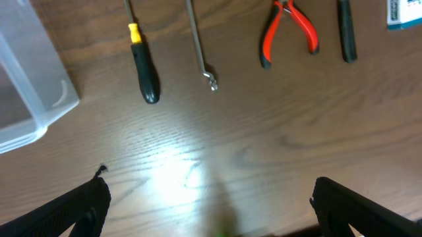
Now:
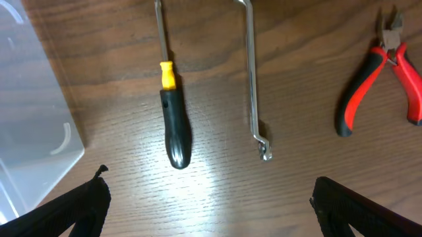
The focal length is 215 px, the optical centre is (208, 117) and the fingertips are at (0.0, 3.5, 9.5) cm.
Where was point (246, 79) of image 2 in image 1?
[191, 32]
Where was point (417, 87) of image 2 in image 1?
[307, 27]
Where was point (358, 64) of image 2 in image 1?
[267, 15]
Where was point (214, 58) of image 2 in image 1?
[166, 20]
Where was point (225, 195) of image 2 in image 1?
[191, 126]
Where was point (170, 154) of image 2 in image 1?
[144, 93]
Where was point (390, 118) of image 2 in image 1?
[297, 52]
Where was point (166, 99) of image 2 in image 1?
[135, 50]
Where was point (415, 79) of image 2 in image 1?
[305, 22]
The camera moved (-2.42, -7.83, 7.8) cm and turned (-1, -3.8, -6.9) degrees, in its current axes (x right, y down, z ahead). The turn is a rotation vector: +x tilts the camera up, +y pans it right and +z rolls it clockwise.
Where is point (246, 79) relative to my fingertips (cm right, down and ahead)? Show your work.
In image 1: (191, 32)
Lens distortion: small
Corrected for the turn = (191, 32) rotated by (1, 3.8, 6.9) degrees = (216, 27)
Disparity in y = 27 - 79 = -52 px
Pixels from centre = 27 - 117 = -90 px
Depth = (focal length × move down - pixels from centre × move ahead) / disparity = (215 × (-7.83) - (-90) × 7.8) / (-52) = (-1683.45 - (-702)) / (-52) = -981.45 / (-52) = 18.9 cm
Right of the camera = (x - centre x) × depth / focal length = (246 - 208) × 18.9 / 215 = 3.3 cm
Down from the camera = (y - centre y) × depth / focal length = (79 - 117) × 18.9 / 215 = -3.3 cm
From the fingertips = (right, down, depth) - fingertips = (3.3, -3.3, 18.9) - (0.0, 3.5, 9.5) = (3.3, -6.8, 9.4) cm
Between the fingers? no
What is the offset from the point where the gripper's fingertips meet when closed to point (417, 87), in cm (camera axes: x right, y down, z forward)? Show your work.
In image 1: (307, 27)
Lens distortion: small
Corrected for the turn = (307, 27) rotated by (1, 3.8, 6.9) degrees = (337, 33)
Disparity in x = 337 - 417 = -80 px
Pixels from centre = 337 - 208 = 129 px
Depth = (focal length × move right - pixels from centre × move ahead) / disparity = (215 × (-2.42) - 129 × 7.8) / (-80) = (-520.3 - 1006.2) / (-80) = -1526.5 / (-80) = 19.1 cm
Right of the camera = (x - centre x) × depth / focal length = (417 - 208) × 19.1 / 215 = 18.6 cm
Down from the camera = (y - centre y) × depth / focal length = (87 - 117) × 19.1 / 215 = -2.7 cm
From the fingertips = (right, down, depth) - fingertips = (18.6, -2.7, 19.1) - (0.0, 3.5, 9.5) = (18.6, -6.2, 9.6) cm
Between the fingers? no
